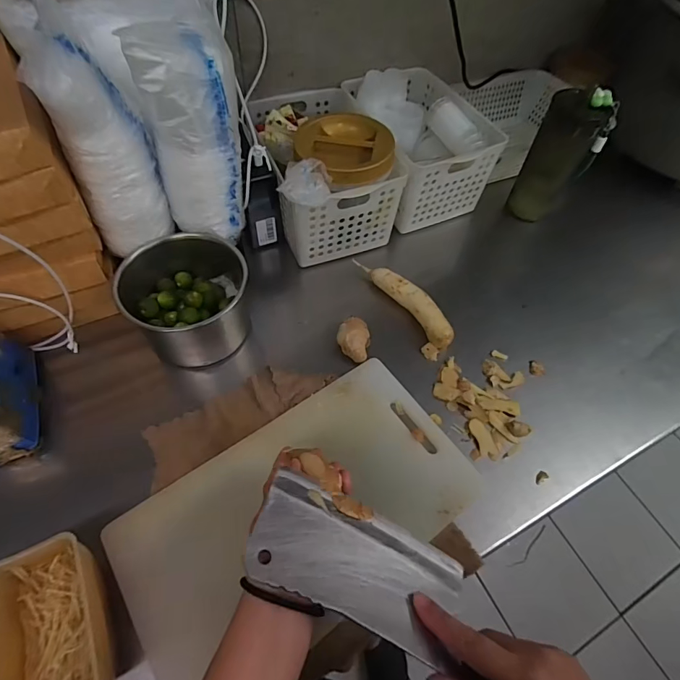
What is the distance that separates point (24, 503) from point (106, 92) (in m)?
0.506

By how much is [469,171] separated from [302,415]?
462 millimetres

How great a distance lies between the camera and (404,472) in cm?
48.0

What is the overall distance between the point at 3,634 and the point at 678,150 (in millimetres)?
1158

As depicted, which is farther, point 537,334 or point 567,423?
point 537,334

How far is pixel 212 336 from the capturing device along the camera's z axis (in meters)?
0.542

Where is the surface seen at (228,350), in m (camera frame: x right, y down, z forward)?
(-0.156, 0.015, 0.570)

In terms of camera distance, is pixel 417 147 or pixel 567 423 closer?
pixel 567 423

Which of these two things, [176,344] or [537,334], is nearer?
[176,344]

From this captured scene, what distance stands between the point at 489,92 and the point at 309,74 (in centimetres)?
42.6

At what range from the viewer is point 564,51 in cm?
87.5

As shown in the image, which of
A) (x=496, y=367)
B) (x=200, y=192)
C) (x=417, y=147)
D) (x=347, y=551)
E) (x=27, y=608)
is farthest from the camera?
(x=417, y=147)

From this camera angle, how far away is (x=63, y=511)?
578mm

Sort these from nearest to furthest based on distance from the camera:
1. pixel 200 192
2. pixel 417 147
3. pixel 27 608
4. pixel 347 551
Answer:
pixel 347 551
pixel 27 608
pixel 200 192
pixel 417 147

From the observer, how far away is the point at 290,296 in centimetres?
74.7

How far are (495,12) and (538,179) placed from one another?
1.084 feet

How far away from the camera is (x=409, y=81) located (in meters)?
0.755

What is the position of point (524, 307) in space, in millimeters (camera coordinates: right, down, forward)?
(278, -50, 622)

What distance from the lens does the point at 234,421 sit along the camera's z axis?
20.12 inches

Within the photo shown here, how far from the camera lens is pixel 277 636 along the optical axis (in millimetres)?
277

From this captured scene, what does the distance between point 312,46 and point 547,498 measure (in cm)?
72.0

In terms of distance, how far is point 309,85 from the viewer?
2.220 feet

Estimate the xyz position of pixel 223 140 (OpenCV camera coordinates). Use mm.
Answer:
(-135, -231, 473)
